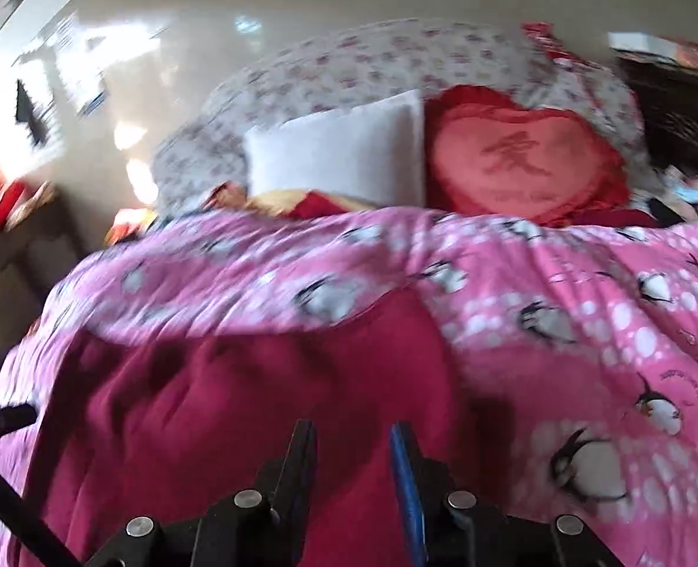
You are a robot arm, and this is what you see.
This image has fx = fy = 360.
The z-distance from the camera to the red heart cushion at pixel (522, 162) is 59.0 cm.
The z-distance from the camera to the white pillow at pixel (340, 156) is 68.7 cm.
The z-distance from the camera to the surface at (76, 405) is 23.3 cm.
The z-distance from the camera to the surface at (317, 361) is 23.5 cm.
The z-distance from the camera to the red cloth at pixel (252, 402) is 20.9 cm.
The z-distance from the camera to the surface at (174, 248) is 45.2 cm.
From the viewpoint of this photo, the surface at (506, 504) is 15.6 cm away.
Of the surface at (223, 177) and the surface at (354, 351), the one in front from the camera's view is the surface at (354, 351).
